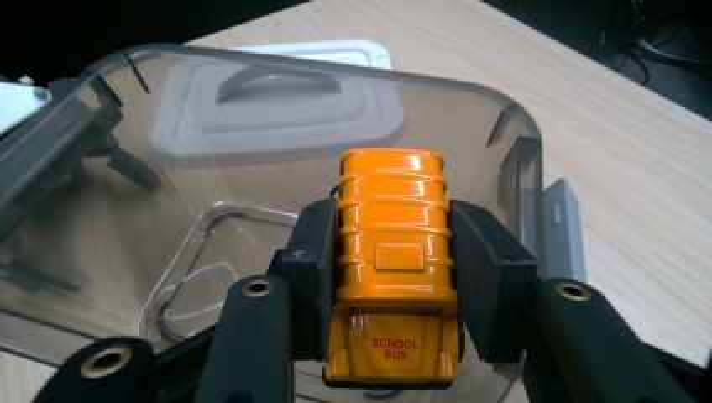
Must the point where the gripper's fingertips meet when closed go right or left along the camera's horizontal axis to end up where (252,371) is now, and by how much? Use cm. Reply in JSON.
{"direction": "left", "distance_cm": 2.3}

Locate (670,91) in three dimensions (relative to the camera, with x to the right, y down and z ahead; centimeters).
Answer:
(129.2, -45.4, 147.8)

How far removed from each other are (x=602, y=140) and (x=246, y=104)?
320 mm

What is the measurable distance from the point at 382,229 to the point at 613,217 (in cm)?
28.4

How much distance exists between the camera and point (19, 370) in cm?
23.2

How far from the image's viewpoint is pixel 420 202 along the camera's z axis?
3.73 inches

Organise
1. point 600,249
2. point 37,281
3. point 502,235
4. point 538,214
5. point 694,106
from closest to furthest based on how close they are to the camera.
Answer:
point 502,235
point 538,214
point 37,281
point 600,249
point 694,106

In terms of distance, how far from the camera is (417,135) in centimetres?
20.8

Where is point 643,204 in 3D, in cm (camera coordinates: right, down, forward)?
(23.7, 0.1, 29.6)

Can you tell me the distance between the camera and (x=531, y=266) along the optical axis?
0.226 feet

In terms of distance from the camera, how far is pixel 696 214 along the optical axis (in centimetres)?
29.0

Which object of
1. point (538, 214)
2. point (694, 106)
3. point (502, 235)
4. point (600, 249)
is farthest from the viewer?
point (694, 106)

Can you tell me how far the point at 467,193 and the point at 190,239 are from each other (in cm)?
21.1

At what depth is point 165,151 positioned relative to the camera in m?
0.257

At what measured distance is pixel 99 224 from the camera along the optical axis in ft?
0.737

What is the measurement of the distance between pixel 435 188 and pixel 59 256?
21.9cm

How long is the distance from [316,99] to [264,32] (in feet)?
1.010

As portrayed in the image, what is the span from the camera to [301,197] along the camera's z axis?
30.2 cm

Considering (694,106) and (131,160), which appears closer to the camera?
(131,160)

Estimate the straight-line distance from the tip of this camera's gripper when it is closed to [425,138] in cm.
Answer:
10.9

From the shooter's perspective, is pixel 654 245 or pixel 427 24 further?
pixel 427 24

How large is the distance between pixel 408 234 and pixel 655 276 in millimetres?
270

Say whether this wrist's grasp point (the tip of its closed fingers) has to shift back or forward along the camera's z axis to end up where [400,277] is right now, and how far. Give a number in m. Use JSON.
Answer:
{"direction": "back", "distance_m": 0.029}

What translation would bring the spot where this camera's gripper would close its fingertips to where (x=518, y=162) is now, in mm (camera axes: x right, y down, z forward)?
(61, -26, 44)

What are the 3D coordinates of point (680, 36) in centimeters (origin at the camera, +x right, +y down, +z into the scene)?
(150.2, -76.7, 166.9)

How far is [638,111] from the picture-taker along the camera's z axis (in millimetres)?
361

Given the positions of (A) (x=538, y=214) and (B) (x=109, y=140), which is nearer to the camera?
(A) (x=538, y=214)
